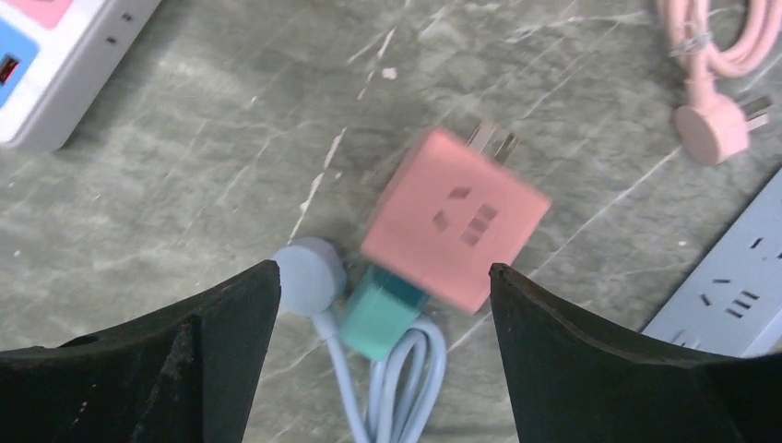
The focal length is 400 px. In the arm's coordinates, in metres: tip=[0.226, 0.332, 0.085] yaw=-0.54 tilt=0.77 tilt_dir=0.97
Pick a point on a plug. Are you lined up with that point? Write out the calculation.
Plug: pixel (457, 212)
Going straight down, the gripper lands at: (382, 269)
Gap right in the image ~ 0.030 m
Gap up in the image ~ 0.020 m
Image right, in the arm's axes = (cos(yaw), sin(yaw)) = (cos(-0.54), sin(-0.54)) = (0.858, -0.514)
Image up, in the arm's axes = (-sin(yaw), cos(yaw)) = (0.514, 0.858)
Move = gap right * image right + gap up * image up = 0.030 * (0.858, -0.514) + 0.020 * (0.514, 0.858) = (0.036, 0.002) m
New position = tip + move = (0.226, 0.332) + (0.036, 0.002) = (0.262, 0.334) m
Distance to move = sqrt(0.036**2 + 0.002**2) = 0.036 m
Lined up (within 0.02 m)? 0.036 >= 0.02, so no
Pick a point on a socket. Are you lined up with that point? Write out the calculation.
Socket: pixel (720, 316)
Going straight down, the gripper lands at: (382, 269)
Gap right in the image ~ 0.184 m
Gap up in the image ~ -0.041 m
Image right, in the arm's axes = (cos(yaw), sin(yaw)) = (cos(-0.54), sin(-0.54)) = (0.858, -0.514)
Image up, in the arm's axes = (-sin(yaw), cos(yaw)) = (0.514, 0.858)
Move = gap right * image right + gap up * image up = 0.184 * (0.858, -0.514) + (-0.041) * (0.514, 0.858) = (0.137, -0.130) m
New position = tip + move = (0.226, 0.332) + (0.137, -0.130) = (0.363, 0.202) m
Distance to move = sqrt(0.137**2 + (-0.130)**2) = 0.189 m
Lined up (within 0.02 m)? 0.189 >= 0.02, so no
